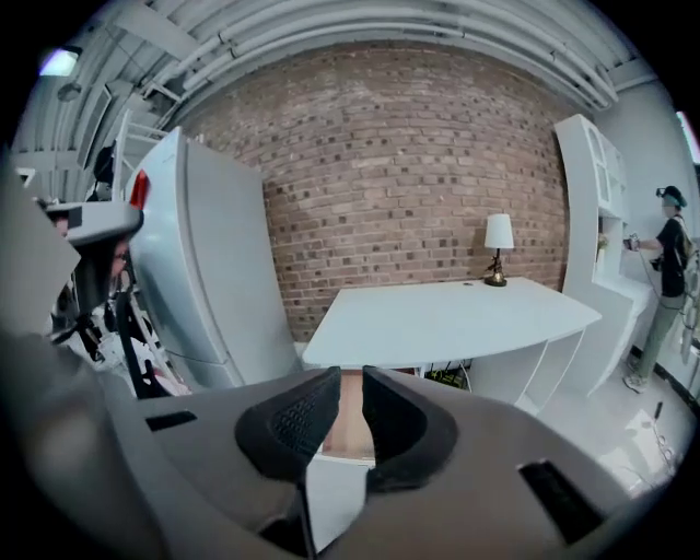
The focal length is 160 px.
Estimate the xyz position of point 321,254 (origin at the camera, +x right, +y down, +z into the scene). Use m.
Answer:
(-0.182, -0.171, 0.941)

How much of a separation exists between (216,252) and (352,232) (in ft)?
2.151

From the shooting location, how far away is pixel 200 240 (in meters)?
0.422

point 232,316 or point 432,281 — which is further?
point 432,281

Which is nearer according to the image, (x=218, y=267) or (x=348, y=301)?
(x=218, y=267)

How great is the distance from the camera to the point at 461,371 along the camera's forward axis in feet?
3.184

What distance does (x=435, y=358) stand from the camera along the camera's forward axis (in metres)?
0.379

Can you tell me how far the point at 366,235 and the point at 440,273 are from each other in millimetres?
489

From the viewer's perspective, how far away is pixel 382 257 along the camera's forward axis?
915 millimetres

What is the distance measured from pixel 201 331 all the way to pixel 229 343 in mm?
118

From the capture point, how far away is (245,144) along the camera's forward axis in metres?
0.755

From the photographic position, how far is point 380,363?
1.291 ft

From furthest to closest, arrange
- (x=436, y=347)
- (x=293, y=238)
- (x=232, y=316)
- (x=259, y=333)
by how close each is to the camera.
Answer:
(x=293, y=238) → (x=259, y=333) → (x=232, y=316) → (x=436, y=347)

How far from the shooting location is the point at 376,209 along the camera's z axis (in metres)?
0.837

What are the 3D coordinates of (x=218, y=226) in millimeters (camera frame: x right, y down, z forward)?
(-501, -212, 498)

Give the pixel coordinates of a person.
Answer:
(668,286)

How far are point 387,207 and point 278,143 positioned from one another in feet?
2.480

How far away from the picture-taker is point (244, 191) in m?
0.638
